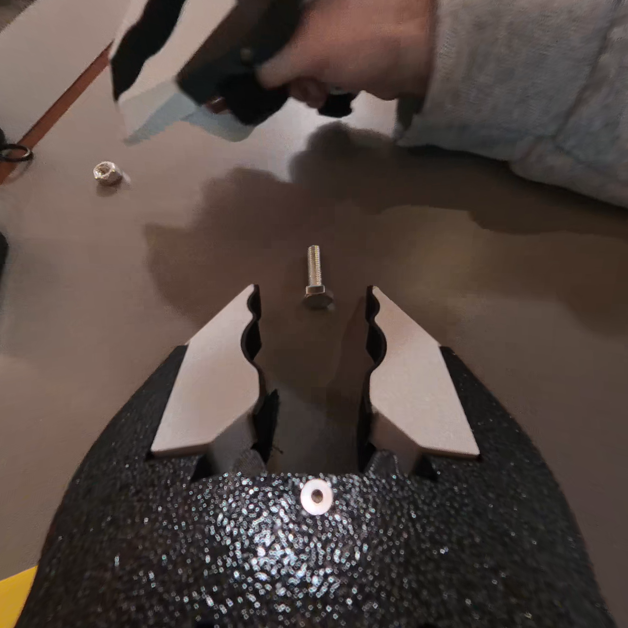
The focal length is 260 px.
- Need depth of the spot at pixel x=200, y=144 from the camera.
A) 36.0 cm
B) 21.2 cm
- B) 21.2 cm
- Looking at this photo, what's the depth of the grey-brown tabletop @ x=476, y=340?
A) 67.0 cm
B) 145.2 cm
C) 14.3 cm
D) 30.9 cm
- C) 14.3 cm
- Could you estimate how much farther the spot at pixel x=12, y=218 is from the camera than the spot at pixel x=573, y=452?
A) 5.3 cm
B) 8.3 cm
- B) 8.3 cm
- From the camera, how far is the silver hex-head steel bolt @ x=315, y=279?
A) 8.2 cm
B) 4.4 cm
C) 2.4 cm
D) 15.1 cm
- D) 15.1 cm
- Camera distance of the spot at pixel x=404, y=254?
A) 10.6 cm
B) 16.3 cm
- B) 16.3 cm
